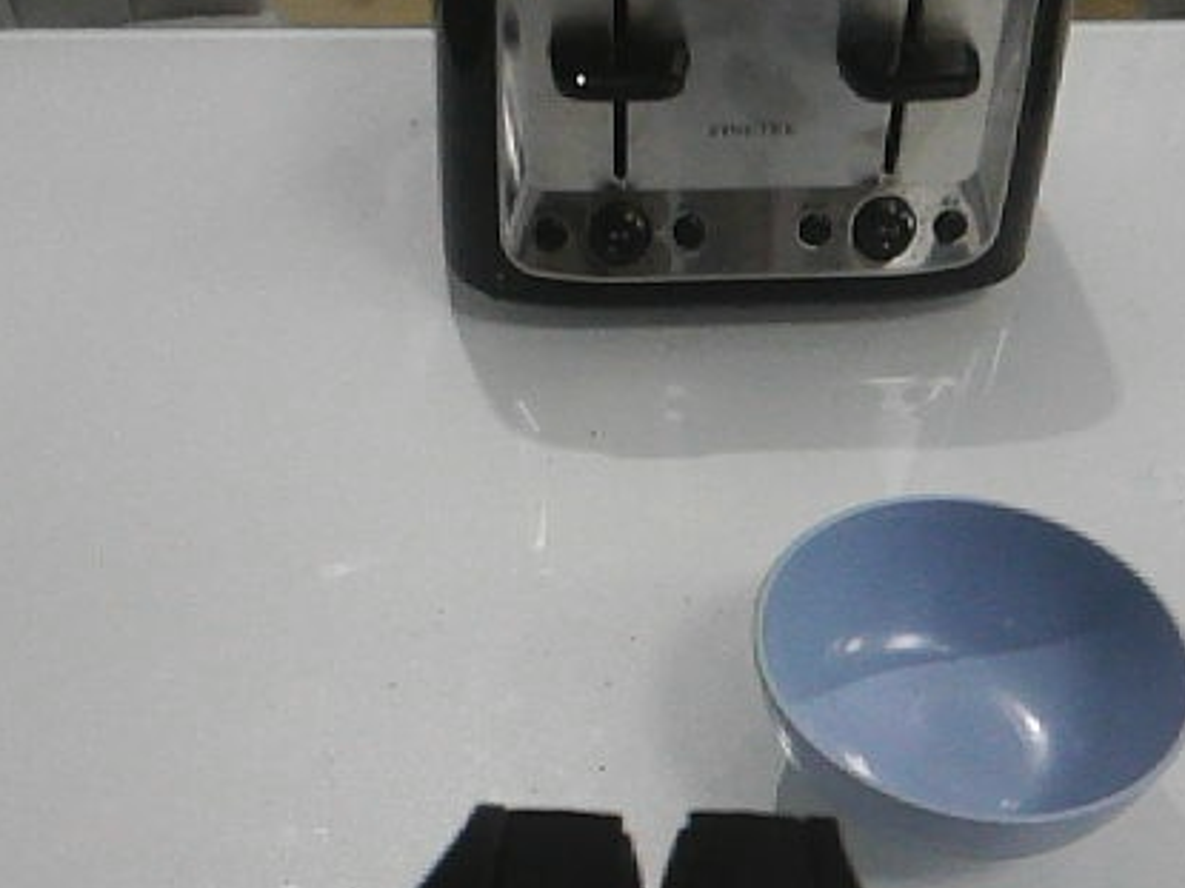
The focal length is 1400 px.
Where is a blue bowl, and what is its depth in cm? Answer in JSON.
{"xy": [975, 675], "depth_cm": 48.2}
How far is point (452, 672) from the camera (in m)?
0.488
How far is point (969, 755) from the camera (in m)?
0.463
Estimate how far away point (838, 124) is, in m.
0.584
